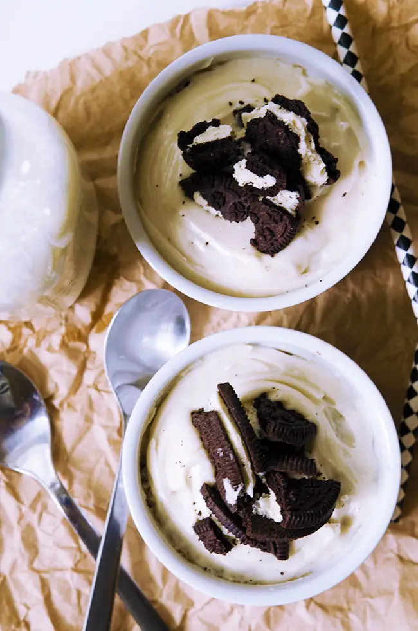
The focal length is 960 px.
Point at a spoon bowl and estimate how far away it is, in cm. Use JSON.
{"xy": [143, 342], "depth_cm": 35.4}
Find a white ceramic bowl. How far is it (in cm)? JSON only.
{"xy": [379, 438], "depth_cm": 30.5}
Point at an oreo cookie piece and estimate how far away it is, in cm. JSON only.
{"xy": [220, 456], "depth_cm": 28.8}
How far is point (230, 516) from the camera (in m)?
0.29
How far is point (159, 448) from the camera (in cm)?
30.9
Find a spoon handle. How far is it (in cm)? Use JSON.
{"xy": [93, 546], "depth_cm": 35.4}
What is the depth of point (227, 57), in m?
0.32
